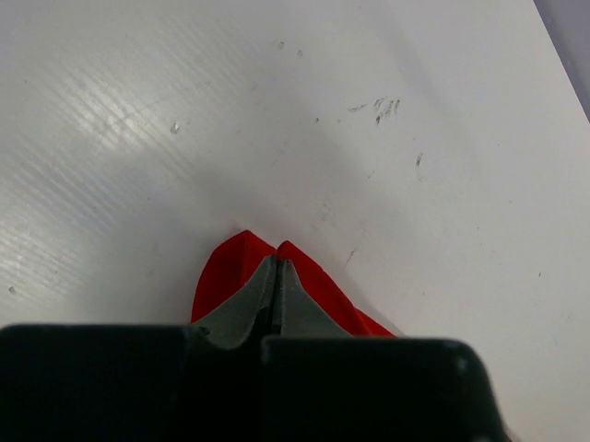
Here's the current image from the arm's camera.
### How far from the camera would you say the spot at (512, 89) is in m?
0.301 m or so.

### Distance from camera: which is greater, the spot at (397, 270) or the spot at (229, 287)?
Farther: the spot at (397, 270)

### Is the spot at (434, 269) farther from the camera than the spot at (197, 314)?
yes

